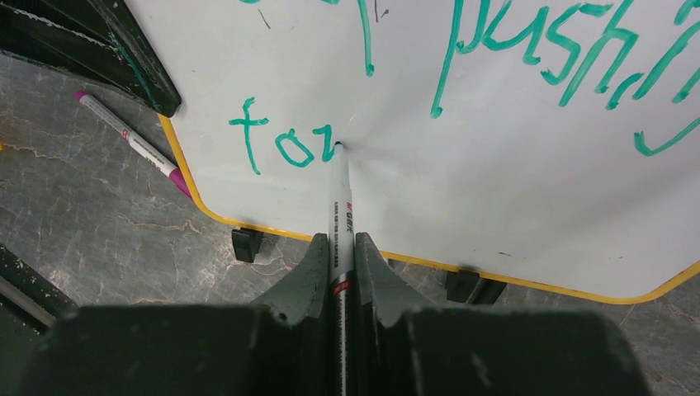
### How far away does the spot at pixel (287,362) sit from the point where this was shot?
Maybe 5.2 cm.

### How far away does the white marker seen at (340,214) sit from the point where this was shot?
Maybe 14.4 cm.

### How far away does the spot at pixel (639,74) sit from the point where this was shot?
Maybe 12.9 cm.

### How far away does the spot at pixel (600,219) sit from the point where this was shot?
Maybe 18.2 cm.

